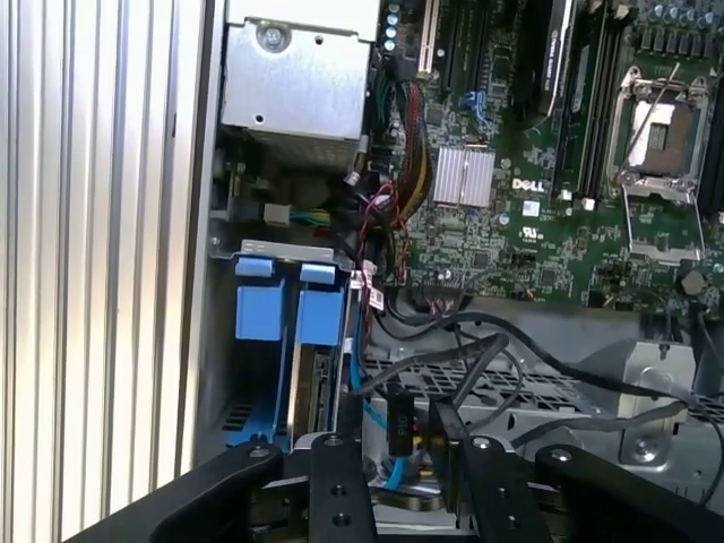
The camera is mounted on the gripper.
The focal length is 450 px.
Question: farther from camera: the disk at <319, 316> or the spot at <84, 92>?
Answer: the spot at <84, 92>

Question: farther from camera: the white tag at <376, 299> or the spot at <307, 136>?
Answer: the white tag at <376, 299>

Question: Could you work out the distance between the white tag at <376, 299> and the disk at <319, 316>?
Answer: 9.8 cm

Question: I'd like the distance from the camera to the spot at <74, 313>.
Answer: 36.3 cm

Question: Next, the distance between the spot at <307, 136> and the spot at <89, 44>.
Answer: 25.9 cm

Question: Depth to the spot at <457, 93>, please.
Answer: 34.1 cm

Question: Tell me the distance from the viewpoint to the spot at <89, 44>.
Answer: 34.3 cm

